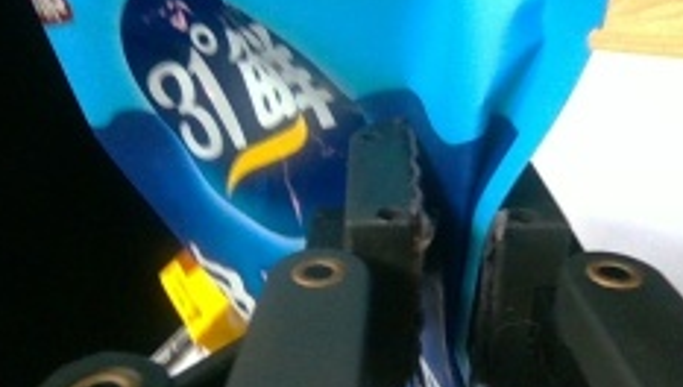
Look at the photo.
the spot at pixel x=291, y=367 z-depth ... 61 millimeters
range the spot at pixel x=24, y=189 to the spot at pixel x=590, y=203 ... 917 millimeters
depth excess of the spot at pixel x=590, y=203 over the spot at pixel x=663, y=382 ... 277 millimeters
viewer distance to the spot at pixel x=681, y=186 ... 304 millimeters
